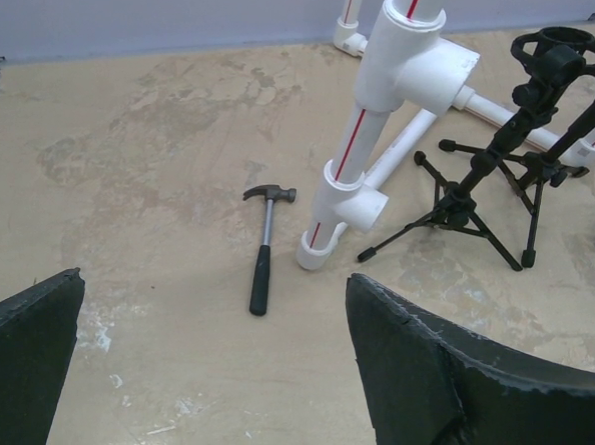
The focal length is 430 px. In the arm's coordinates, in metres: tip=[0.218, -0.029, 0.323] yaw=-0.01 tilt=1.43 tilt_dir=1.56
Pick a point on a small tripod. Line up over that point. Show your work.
Small tripod: pixel (554, 65)
Spot straight below the gripper: (218, 417)
Offset right in the image ≈ 0.254 m
Offset up in the image ≈ 0.210 m
Image right, in the arm's axes = (cos(yaw), sin(yaw)) = (cos(-0.01), sin(-0.01)) = (1.000, -0.010)
Image up, in the arm's axes = (-sin(yaw), cos(yaw)) = (0.010, 1.000)
Move = offset right · image right + offset up · image up = 0.254 · (1.000, -0.010) + 0.210 · (0.010, 1.000) = (0.256, 0.207) m
New position = tip + move = (0.218, -0.029) + (0.256, 0.207) = (0.474, 0.178) m
Distance to move = √(0.256² + 0.207²) = 0.329 m
Lined up already (within 0.02 m)? 0.329 ≥ 0.02, so no
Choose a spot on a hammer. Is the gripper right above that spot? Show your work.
Hammer: pixel (273, 194)
Spot straight below the gripper: (218, 417)
Offset right in the image ≈ 0.064 m
Offset up in the image ≈ 0.250 m
Image right, in the arm's axes = (cos(yaw), sin(yaw)) = (cos(-0.01), sin(-0.01)) = (1.000, -0.010)
Image up, in the arm's axes = (-sin(yaw), cos(yaw)) = (0.010, 1.000)
Move = offset right · image right + offset up · image up = 0.064 · (1.000, -0.010) + 0.250 · (0.010, 1.000) = (0.067, 0.249) m
New position = tip + move = (0.218, -0.029) + (0.067, 0.249) = (0.285, 0.220) m
Distance to move = √(0.067² + 0.249²) = 0.258 m
Lined up (within 0.02 m)? 0.258 ≥ 0.02, so no
